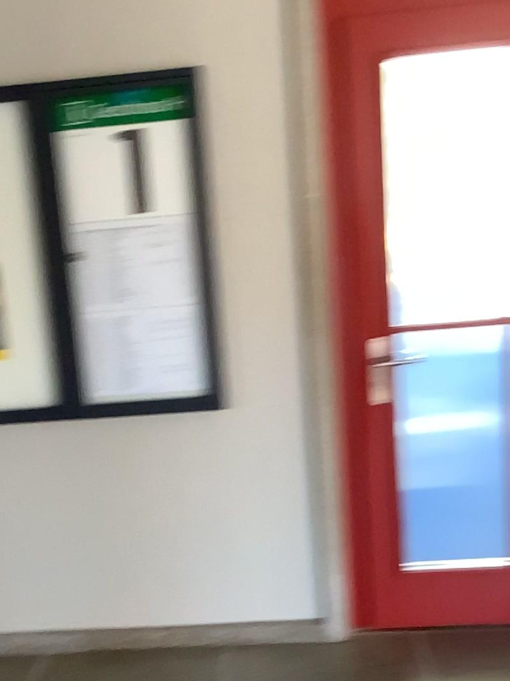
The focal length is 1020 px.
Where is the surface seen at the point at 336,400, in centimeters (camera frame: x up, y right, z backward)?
(-21, 28, -353)

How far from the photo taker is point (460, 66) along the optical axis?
3.43m

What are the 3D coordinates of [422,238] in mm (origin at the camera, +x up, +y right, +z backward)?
(340, 558, -3505)

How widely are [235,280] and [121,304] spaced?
404 mm

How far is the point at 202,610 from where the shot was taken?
144 inches

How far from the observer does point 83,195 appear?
3.46 m

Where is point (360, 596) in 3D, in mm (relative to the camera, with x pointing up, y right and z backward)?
(-924, 382, -3661)

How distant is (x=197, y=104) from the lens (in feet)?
11.2

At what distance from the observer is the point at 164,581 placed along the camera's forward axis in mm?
3662

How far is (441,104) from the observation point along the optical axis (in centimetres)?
345

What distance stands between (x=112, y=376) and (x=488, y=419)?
1.31m

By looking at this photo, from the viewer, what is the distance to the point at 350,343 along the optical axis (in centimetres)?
353

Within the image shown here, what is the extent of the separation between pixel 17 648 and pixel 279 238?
1783 mm

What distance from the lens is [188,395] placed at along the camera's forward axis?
357 centimetres

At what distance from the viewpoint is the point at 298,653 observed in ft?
11.6
